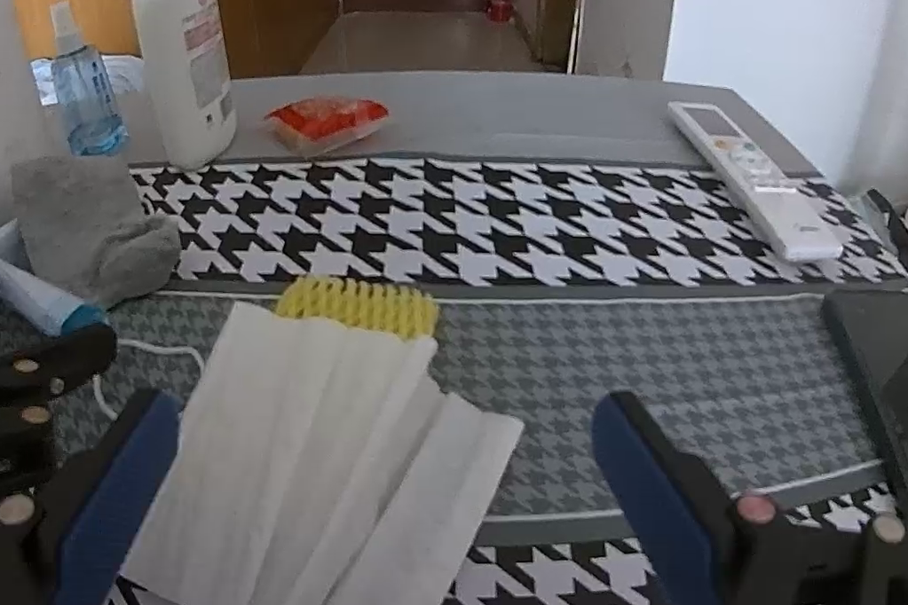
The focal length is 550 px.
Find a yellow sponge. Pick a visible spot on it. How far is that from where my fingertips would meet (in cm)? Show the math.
Where the fingertips would meet: pixel (388, 393), depth ≈ 12.9 cm
Yellow sponge: pixel (356, 306), depth ≈ 21.8 cm
Ahead = object depth - fingertip depth = 21.8 - 12.9 = 8.9 cm
Right of the fingertips ≈ -1.2 cm
Down from the fingertips ≈ -1.1 cm
Straight-line distance = √(ahead² + right² + down²) = √(8.9² + (-1.2)² + (-1.1)²) = 9.0 cm
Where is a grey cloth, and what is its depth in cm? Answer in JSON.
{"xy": [89, 224], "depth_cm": 26.2}
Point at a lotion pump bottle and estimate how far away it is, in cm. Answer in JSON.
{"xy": [183, 66], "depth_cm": 31.3}
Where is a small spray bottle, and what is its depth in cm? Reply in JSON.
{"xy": [82, 92], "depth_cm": 35.9}
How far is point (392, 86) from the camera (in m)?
0.449
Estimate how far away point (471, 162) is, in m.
0.342
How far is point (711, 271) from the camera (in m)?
0.246
